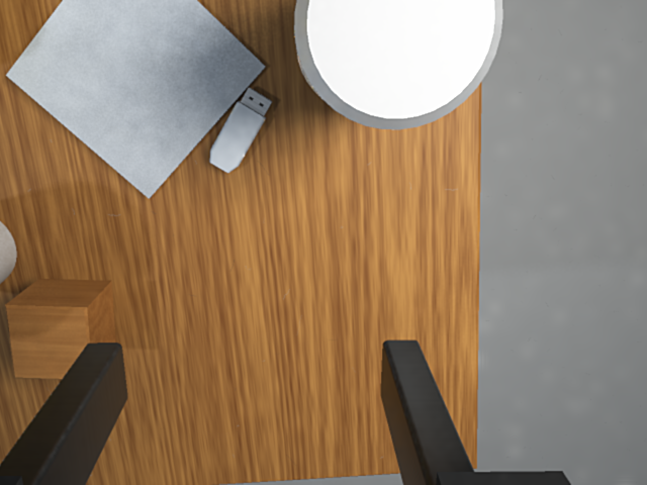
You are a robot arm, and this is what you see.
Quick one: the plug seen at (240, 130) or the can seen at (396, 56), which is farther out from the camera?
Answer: plug
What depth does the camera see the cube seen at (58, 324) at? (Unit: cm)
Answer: 28.6
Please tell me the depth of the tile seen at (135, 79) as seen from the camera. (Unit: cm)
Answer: 29.0
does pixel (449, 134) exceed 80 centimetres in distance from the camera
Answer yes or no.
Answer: no
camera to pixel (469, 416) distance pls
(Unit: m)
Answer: 0.359
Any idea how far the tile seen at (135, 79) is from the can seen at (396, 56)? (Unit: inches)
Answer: 6.5
